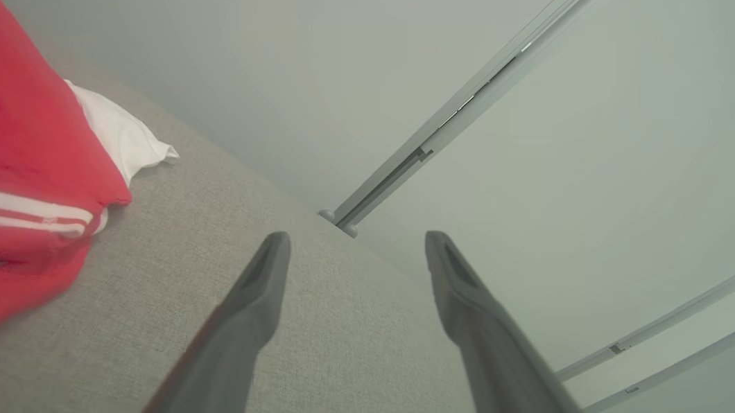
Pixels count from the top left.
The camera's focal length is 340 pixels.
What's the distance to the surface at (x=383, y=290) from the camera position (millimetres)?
Around 435 mm
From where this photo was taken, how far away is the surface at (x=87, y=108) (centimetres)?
Around 23.8 cm
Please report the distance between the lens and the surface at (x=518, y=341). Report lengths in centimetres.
Around 6.8 cm
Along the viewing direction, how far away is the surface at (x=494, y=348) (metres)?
Around 0.067 m
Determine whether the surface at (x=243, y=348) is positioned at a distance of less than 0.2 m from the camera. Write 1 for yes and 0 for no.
1
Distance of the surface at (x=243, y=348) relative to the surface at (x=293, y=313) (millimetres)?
Around 223 mm
